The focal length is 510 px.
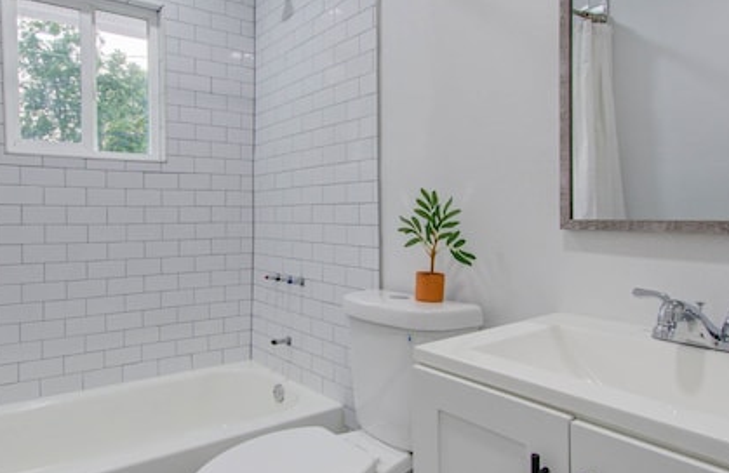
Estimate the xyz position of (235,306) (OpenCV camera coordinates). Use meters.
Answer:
(-0.72, 0.39, 2.77)

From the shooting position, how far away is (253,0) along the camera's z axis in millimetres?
2817

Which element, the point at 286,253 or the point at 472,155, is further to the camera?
the point at 286,253

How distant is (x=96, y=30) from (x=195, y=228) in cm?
107

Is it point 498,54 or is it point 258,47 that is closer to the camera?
point 498,54

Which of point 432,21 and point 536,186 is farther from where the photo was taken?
point 432,21

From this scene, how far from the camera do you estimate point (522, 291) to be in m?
1.53

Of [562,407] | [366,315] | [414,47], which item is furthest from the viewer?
[414,47]

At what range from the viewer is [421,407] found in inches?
42.9

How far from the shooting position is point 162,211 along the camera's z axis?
8.28 ft

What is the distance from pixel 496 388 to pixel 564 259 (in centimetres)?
60

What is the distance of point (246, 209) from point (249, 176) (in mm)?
186

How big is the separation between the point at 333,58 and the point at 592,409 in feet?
6.01

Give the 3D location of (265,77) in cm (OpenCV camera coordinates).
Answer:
(-54, -85, 273)

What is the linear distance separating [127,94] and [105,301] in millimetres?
1045

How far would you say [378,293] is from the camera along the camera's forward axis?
1.82m

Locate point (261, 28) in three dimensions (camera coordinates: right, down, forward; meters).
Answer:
(-0.56, -1.12, 2.76)

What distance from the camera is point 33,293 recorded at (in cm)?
217

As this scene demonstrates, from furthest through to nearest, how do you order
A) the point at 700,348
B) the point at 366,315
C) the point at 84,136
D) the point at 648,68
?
the point at 84,136
the point at 366,315
the point at 648,68
the point at 700,348

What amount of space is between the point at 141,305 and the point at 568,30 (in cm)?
214

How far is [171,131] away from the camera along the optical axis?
255cm

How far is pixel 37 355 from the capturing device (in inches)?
85.5

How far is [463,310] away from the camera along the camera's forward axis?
4.99ft
